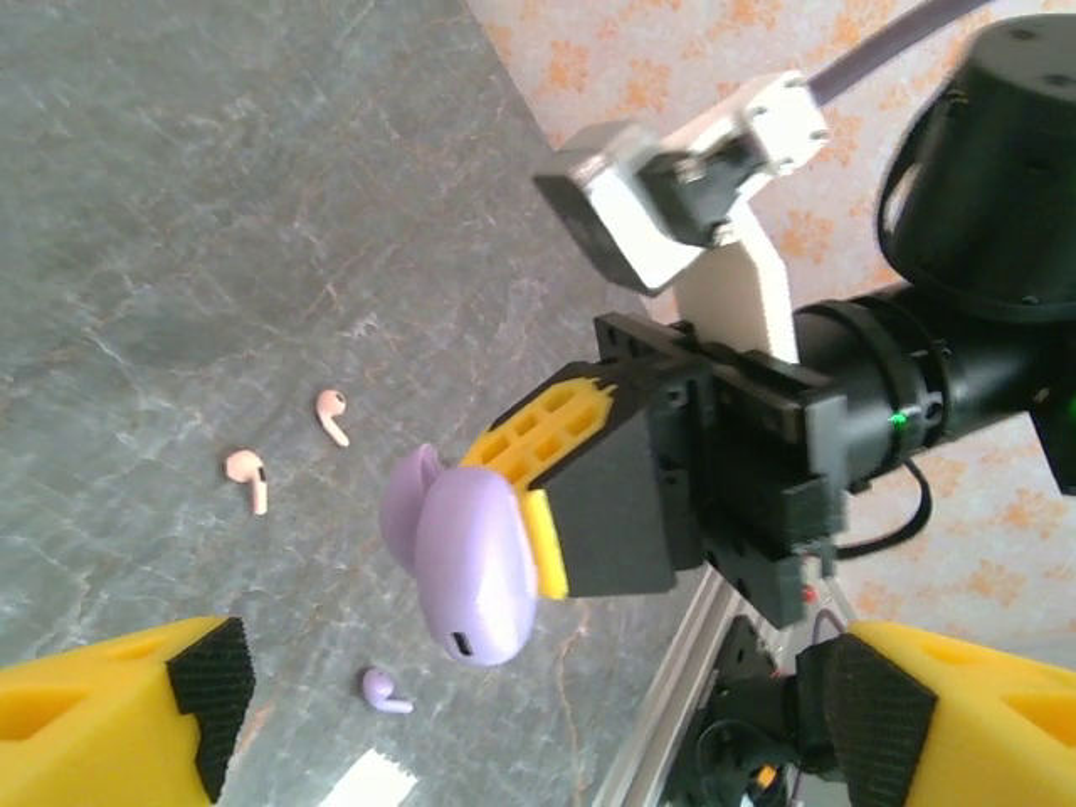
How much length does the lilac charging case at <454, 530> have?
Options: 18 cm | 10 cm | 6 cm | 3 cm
6 cm
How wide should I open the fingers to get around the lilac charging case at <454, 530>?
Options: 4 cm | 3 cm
3 cm
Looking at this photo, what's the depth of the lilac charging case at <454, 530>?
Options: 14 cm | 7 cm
14 cm
